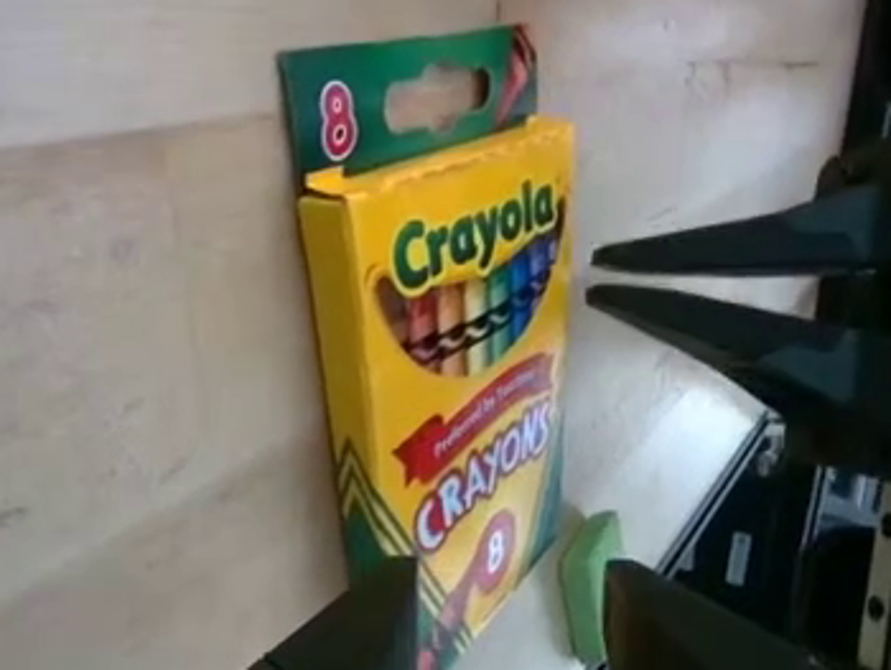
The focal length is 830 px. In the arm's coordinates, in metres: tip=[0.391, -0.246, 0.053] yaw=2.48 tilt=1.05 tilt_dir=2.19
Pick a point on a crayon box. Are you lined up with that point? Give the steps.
Crayon box: pixel (434, 205)
Spot straight below the gripper: (286, 498)
Gap right in the image ≈ 0.031 m
Gap up in the image ≈ 0.038 m
Image right, in the arm's axes = (cos(yaw), sin(yaw)) = (cos(2.48), sin(2.48)) = (-0.789, 0.614)
Image up, in the arm's axes = (-sin(yaw), cos(yaw)) = (-0.614, -0.789)
Move = gap right × image right + gap up × image up = 0.031 × (-0.789, 0.614) + 0.038 × (-0.614, -0.789) = (-0.048, -0.011) m
New position = tip + move = (0.391, -0.246) + (-0.048, -0.011) = (0.343, -0.257) m
Distance to move = √((-0.048)² + (-0.011)²) = 0.049 m
Lined up (within 0.02 m)? 0.049 ≥ 0.02, so no
